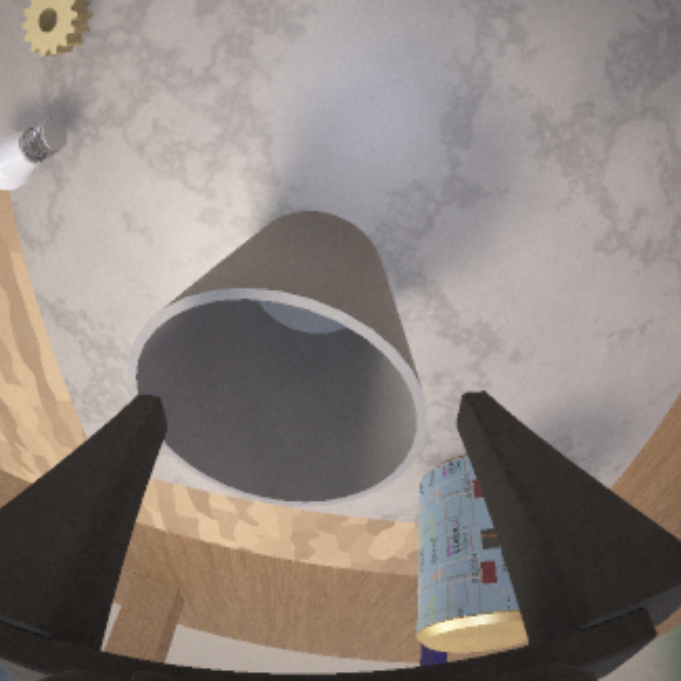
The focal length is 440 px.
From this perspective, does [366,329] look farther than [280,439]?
No

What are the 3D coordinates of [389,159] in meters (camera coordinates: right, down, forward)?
(0.020, -0.071, 0.161)

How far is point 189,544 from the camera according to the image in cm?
214.0

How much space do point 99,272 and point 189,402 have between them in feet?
0.35

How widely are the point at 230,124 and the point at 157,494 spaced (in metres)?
0.31

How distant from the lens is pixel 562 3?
11.4 cm

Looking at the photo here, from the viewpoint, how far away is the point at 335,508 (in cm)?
31.1

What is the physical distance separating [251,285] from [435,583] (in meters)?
0.19

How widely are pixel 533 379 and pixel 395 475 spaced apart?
124 millimetres

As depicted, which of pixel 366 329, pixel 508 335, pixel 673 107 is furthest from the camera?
pixel 508 335

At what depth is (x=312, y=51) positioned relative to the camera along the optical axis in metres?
0.14

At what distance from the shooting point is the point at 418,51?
0.13 m

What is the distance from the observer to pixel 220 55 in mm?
139

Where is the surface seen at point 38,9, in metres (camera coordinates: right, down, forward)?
(-0.126, -0.138, 0.113)

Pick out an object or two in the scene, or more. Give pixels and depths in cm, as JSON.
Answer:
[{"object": "cup", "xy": [287, 368], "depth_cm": 19.3}, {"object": "gear", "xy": [67, 24], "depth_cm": 11.9}, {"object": "bulb", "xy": [21, 153], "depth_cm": 14.4}, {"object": "can", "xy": [462, 567], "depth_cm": 19.9}]

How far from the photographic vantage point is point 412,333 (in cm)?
21.0

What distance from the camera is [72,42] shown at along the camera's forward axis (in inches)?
4.99
